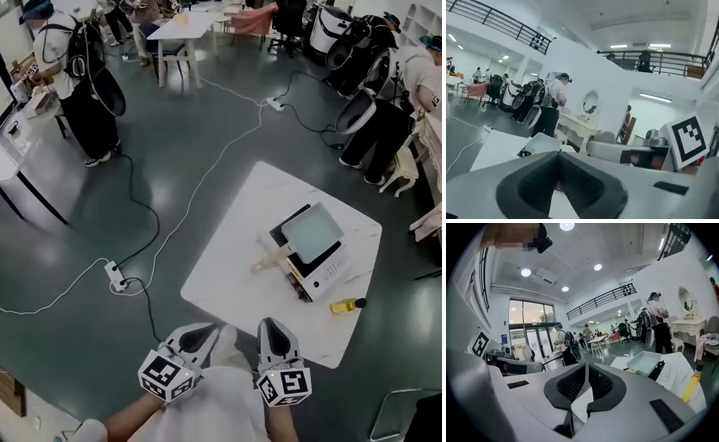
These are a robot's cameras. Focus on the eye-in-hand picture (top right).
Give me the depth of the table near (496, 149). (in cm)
Roughly 47 centimeters
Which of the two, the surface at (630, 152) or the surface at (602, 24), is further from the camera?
The surface at (602, 24)
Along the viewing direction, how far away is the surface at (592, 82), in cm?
Roughly 280 centimeters
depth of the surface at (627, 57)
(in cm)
Roughly 437 centimeters
